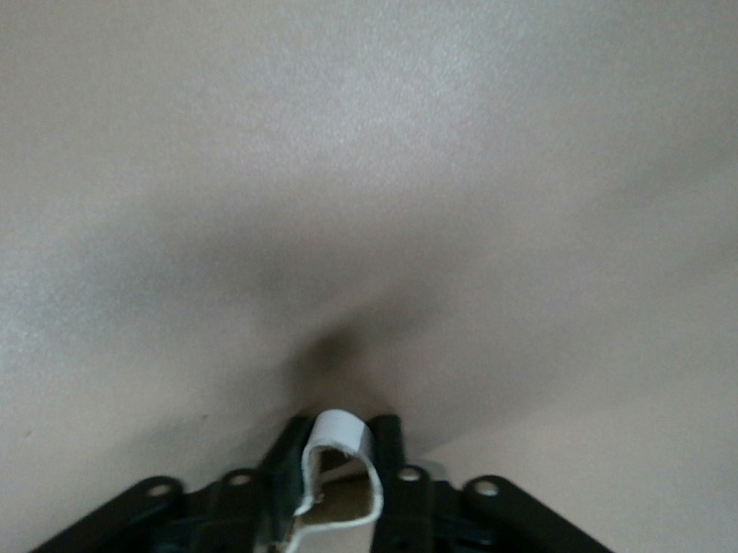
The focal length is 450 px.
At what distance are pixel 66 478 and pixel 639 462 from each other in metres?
0.200

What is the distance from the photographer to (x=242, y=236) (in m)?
0.135

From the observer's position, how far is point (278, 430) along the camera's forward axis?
151 millimetres

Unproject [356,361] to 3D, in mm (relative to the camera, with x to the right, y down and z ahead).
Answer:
(-5, 27, 147)

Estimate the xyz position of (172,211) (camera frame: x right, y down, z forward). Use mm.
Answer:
(-59, -20, 132)

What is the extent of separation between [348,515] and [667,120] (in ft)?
0.519

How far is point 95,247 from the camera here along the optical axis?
133 millimetres

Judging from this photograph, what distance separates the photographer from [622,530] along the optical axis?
16.6cm

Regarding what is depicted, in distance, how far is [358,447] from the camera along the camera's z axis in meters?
0.135

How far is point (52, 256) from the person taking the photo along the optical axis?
13.3cm

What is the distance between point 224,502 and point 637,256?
0.460 ft

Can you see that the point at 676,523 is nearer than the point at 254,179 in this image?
No

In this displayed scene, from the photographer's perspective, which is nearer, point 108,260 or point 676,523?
point 108,260

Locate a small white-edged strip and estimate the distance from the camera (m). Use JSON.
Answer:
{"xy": [334, 462], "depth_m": 0.153}

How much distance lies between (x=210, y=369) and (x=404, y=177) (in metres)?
0.086

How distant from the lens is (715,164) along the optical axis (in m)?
0.137

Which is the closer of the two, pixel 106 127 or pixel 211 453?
pixel 106 127

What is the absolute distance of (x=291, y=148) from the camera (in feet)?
0.428
